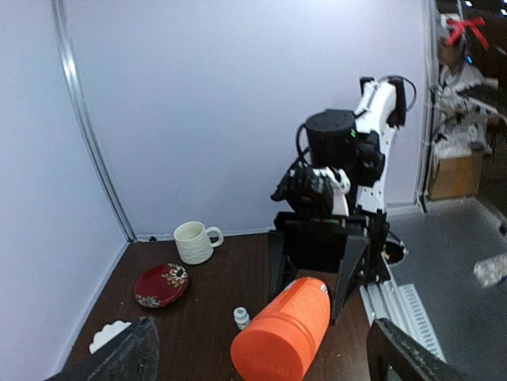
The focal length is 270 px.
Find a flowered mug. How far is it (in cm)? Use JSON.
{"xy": [194, 245], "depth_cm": 69.1}
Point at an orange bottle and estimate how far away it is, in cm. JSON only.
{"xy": [275, 349], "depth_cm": 14.4}
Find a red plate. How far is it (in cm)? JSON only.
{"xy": [164, 282], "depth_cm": 66.2}
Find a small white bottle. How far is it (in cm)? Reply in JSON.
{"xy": [242, 317], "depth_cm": 49.8}
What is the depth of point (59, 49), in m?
0.562
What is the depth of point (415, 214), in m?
0.742
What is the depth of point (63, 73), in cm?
60.0
